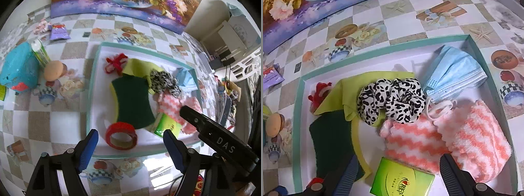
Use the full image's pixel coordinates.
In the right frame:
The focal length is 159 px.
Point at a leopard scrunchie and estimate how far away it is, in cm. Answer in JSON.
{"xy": [392, 101], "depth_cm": 16.8}
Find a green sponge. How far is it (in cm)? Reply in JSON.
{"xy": [332, 140], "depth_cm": 18.7}
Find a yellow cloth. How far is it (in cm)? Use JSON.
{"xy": [349, 91], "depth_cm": 20.5}
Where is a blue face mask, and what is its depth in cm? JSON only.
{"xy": [454, 75], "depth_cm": 18.5}
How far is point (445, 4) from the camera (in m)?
0.265
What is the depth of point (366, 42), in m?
0.270
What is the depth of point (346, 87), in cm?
21.0
